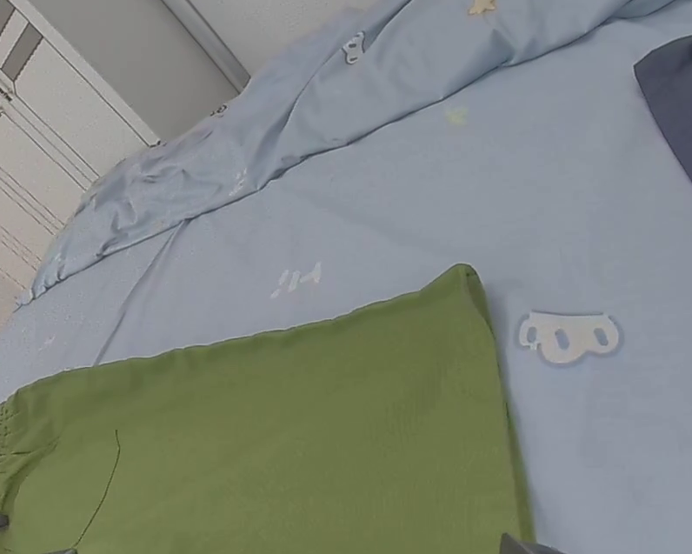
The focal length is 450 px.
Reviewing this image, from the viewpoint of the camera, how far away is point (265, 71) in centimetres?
76.3

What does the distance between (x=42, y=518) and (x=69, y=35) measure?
1284mm

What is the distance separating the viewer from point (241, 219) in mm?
550

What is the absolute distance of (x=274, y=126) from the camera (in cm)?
58.9

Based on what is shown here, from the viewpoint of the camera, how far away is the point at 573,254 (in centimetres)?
25.3

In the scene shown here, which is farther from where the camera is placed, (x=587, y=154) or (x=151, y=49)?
(x=151, y=49)

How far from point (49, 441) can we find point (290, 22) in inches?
58.57

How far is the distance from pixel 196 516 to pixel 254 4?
1.605m

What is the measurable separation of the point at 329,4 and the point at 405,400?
1.488 meters

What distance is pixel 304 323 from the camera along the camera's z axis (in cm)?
34.0

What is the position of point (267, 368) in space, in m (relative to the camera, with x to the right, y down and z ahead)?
(-0.054, 0.063, 0.305)

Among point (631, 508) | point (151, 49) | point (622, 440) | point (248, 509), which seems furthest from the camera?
point (151, 49)

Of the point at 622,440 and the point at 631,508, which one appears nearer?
the point at 631,508

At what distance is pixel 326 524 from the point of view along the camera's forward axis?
0.638 ft

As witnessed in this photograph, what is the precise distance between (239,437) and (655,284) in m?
0.254

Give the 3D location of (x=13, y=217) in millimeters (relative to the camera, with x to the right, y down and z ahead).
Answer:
(-1439, -299, 1660)

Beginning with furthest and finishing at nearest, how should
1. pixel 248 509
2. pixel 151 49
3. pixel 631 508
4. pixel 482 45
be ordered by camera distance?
pixel 151 49 → pixel 482 45 → pixel 248 509 → pixel 631 508

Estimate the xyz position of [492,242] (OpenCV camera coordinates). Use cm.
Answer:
(9.6, -2.4, 29.5)

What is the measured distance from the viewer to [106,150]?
1327 mm

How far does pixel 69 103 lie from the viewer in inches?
47.42

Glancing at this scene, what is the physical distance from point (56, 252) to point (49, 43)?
0.637 metres

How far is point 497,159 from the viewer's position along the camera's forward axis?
1.161ft
